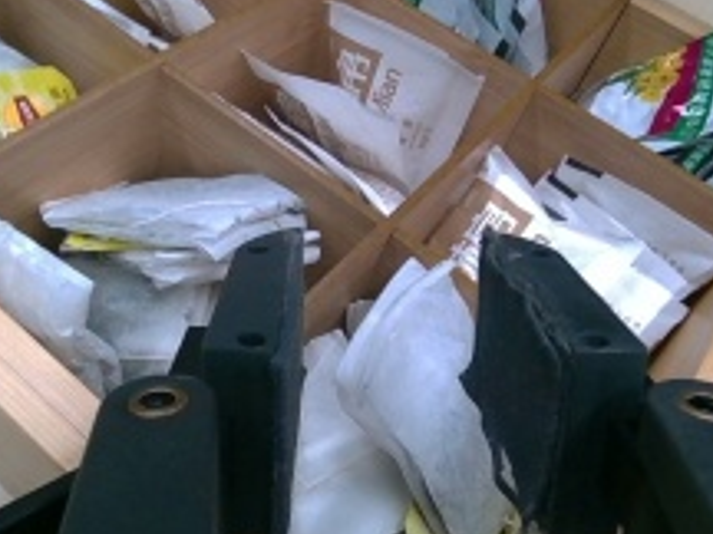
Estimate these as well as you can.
Q1. How far apart are the spot at 562,153 and the spot at 675,179 in real space, point to point? Tell me briefly.
A1. ~2.9 centimetres

Q2. How far apart are the spot at 150,84 and the spot at 599,456 in real space, point to point? Tell me briefly.
A2. ~13.6 centimetres

Q3. How far apart are the spot at 377,374 and the spot at 635,433 in real space, point to point? Tell me briefly.
A3. ~5.8 centimetres

Q4. please estimate depth for the spot at 394,354
Tell me briefly.
A4. It's about 13.2 centimetres away.

Q5. How far does the spot at 599,456 lie from the point of view of this shot? Tell me briefly.
A5. 7.6 centimetres, roughly.

Q6. between the spot at 635,433 and the spot at 377,374 which is further from camera
Tell me briefly.
A6. The spot at 377,374 is more distant.

Q7. What's the distance from my viewpoint to the spot at 150,84? Tell me briefly.
A7. Close to 17.0 centimetres.

